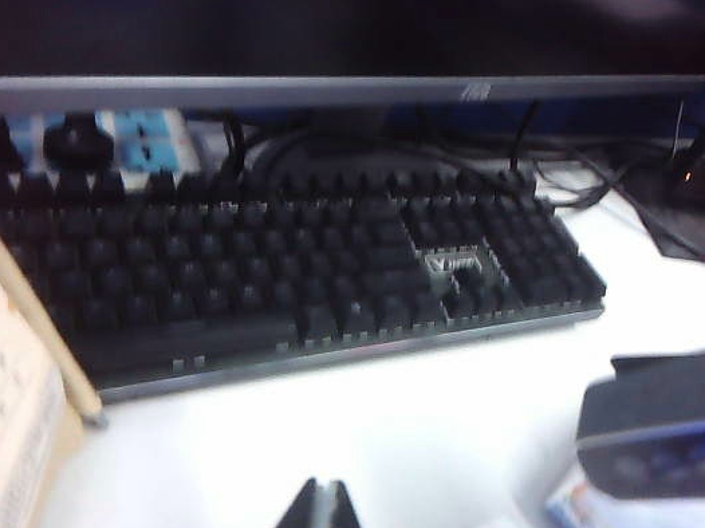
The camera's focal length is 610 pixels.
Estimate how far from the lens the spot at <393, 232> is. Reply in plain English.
Along the camera's viewing axis, the spot at <393, 232> is 15.9 inches out.
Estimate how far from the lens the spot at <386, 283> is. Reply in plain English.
Along the camera's viewing axis, the spot at <386, 283> is 14.8 inches out.
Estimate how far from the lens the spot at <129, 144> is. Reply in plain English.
Along the camera's viewing axis, the spot at <129, 144> is 16.3 inches out.
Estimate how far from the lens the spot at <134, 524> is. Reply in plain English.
Along the camera's viewing axis, the spot at <134, 524> is 11.1 inches out.
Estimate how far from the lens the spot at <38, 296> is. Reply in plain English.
Along the camera's viewing axis, the spot at <38, 296> is 12.1 inches out.
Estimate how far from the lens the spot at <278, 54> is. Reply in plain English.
Along the camera's viewing axis, the spot at <278, 54> is 11.5 inches out.
